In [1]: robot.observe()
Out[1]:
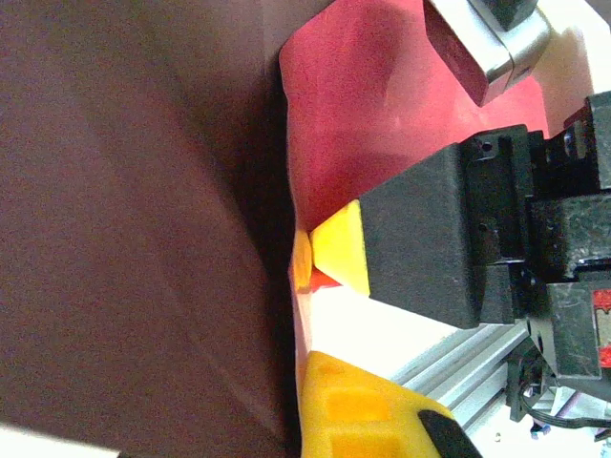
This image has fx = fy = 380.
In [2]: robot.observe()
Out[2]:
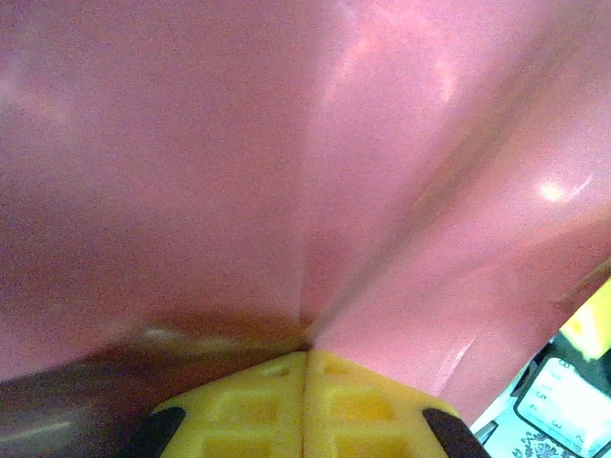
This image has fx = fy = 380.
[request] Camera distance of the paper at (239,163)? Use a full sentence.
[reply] The distance from the camera to the paper at (239,163) is 59 mm.
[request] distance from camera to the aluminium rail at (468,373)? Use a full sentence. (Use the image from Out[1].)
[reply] From where the picture was taken, the aluminium rail at (468,373) is about 286 mm away.
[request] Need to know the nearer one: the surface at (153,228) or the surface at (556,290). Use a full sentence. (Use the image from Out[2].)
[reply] The surface at (153,228) and the surface at (556,290) differ in depth, and the closer of them is the surface at (153,228).
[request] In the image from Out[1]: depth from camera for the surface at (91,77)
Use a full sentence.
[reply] The depth at the surface at (91,77) is 107 mm.
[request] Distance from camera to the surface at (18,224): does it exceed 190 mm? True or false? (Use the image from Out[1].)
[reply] false
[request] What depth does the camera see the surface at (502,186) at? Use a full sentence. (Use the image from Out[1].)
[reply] The range from the camera to the surface at (502,186) is 121 mm.
